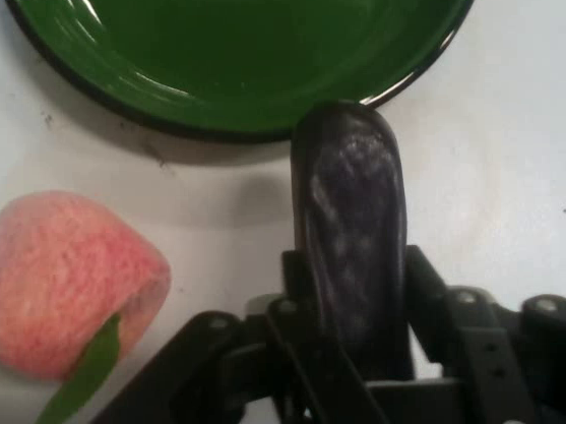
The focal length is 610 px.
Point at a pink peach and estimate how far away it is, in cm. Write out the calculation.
Pixel: (59, 287)
Opposite edges: (1, 211), (96, 329)
Size in pixels = √((96 − 1)² + (329 − 211)²) = 151 px
Real size ≈ 5.5 cm
Distance from the camera = focal length × real size ÷ size in pixels = 610 × 5.5 ÷ 151 = 22.2 cm
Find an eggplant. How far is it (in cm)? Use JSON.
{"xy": [350, 209], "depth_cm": 16.6}
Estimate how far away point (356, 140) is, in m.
0.170
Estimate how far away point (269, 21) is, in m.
0.280
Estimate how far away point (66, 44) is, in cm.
25.8
